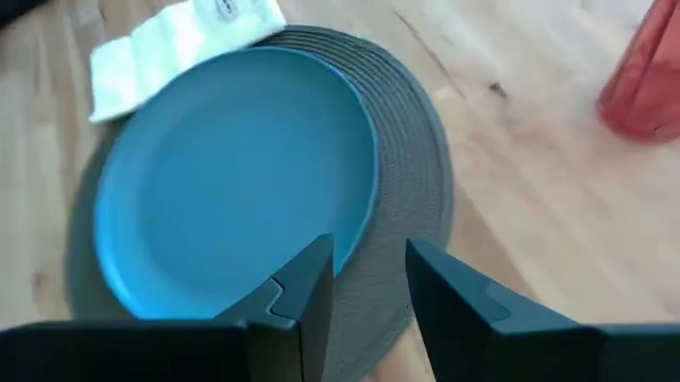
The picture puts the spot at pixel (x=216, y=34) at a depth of 38.7cm.
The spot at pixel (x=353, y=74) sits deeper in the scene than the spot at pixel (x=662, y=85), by 11.2cm.
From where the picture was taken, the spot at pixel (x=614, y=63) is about 27.2cm away.
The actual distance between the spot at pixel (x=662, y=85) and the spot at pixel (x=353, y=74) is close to 22.7cm.
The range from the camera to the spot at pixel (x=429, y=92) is 30.3cm.
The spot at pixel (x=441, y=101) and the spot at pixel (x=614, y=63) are 13.6cm apart.
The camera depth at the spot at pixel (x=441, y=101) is 29.8cm.
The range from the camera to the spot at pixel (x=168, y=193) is 33.1cm.
